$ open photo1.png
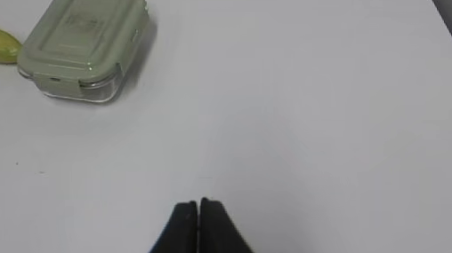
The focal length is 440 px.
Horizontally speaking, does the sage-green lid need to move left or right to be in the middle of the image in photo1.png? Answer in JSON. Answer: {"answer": "right"}
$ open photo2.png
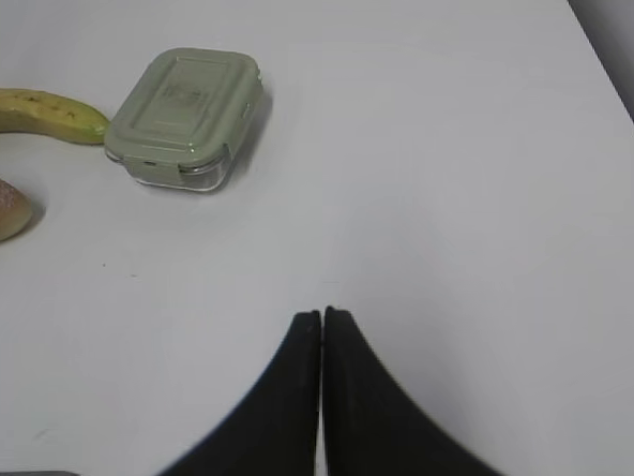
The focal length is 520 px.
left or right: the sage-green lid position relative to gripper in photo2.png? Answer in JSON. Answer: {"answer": "left"}
